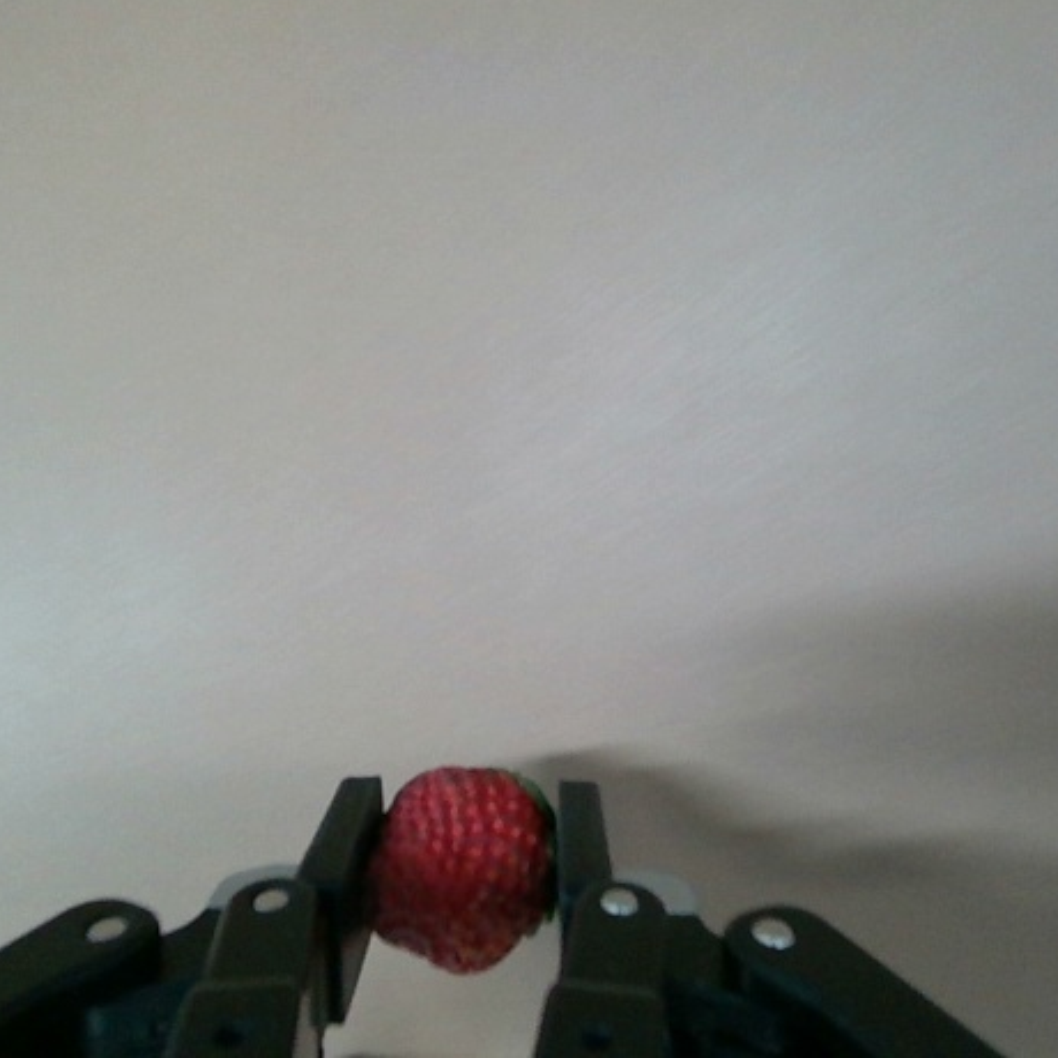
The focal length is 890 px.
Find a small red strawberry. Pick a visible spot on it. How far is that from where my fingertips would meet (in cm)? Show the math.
Where the fingertips would meet: pixel (473, 833), depth ~ 16.4 cm
Small red strawberry: pixel (463, 856), depth ~ 13.9 cm
Forward = object depth - fingertip depth = 13.9 - 16.4 = -2.5 cm
Right of the fingertips ~ 0.0 cm
Down from the fingertips ~ -0.5 cm
Distance = sqrt(forward**2 + right**2 + down**2) = sqrt((-2.5)**2 + 0.0**2 + (-0.5)**2) = 2.5 cm
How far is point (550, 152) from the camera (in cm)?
19.0
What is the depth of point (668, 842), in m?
0.180
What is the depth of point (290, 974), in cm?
10.1
